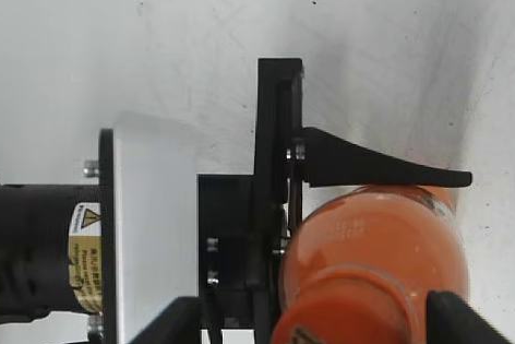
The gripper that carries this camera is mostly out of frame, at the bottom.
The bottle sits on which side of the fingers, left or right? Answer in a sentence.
The lateral correction needed for the bottle is to the right.
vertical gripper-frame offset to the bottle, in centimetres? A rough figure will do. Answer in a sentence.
The TCP, moving up or down in the tool frame to center on the bottle, needs to go 1 cm up.
